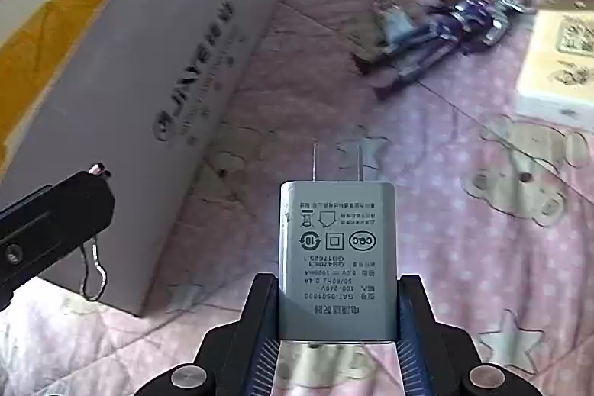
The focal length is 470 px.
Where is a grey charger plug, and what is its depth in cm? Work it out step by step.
Location: (337, 260)
Opposite edges: (337, 181), (337, 343)
Size in pixels = 343 − 181 = 162 px
True size ≈ 4.1 cm
Depth = focal length × true size / size in pixels = 470 × 4.1 / 162 = 11.9 cm
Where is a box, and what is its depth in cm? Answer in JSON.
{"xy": [153, 77], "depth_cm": 24.4}
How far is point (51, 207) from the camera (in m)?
0.113
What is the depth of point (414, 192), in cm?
23.3
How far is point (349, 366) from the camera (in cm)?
20.1
